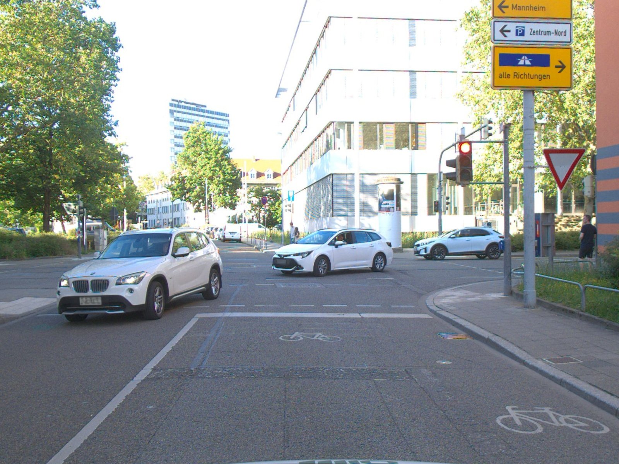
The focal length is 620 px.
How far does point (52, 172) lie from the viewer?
41208 millimetres

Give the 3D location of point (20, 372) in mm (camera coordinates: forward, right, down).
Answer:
(7209, -3315, 1537)

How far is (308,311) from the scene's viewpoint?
464 inches

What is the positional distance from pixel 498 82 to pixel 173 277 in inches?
268

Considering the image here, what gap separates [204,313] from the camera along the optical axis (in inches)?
445

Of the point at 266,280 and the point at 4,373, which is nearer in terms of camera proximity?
the point at 4,373

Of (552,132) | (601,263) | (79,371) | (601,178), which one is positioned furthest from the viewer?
(552,132)

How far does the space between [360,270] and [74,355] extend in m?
14.1

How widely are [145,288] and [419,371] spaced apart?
18.3 feet

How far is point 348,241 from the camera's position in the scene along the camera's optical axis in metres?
20.7

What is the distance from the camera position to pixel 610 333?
8505 millimetres

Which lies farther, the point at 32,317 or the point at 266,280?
the point at 266,280

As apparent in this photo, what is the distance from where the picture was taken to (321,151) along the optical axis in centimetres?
5320

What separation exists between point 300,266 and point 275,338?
10577 mm

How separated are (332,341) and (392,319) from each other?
251 centimetres

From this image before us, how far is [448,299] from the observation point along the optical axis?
13.5m

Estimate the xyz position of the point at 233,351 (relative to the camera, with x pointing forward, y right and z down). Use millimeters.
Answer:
(7924, -959, 1440)

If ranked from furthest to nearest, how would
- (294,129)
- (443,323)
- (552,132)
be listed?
1. (294,129)
2. (552,132)
3. (443,323)

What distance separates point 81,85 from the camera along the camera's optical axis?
3263 centimetres

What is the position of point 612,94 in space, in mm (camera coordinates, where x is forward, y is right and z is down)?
(16539, 8058, -3479)

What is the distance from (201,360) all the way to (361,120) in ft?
135

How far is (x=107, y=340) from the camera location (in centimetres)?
910

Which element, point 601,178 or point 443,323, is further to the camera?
point 601,178
